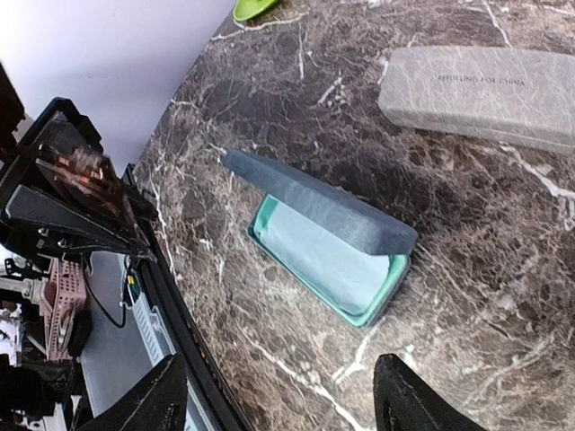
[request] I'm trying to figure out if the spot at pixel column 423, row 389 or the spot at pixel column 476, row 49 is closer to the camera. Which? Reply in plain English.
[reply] The spot at pixel column 423, row 389, it seems.
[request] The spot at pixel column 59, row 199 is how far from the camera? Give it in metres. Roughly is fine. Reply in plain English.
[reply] It's roughly 0.14 metres from the lens.
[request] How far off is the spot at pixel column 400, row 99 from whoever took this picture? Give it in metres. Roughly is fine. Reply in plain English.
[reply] 0.21 metres, roughly.
